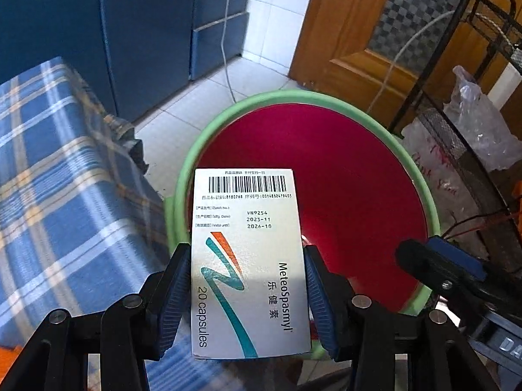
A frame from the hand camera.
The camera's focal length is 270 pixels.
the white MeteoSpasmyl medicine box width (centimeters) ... 5
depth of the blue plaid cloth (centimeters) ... 14
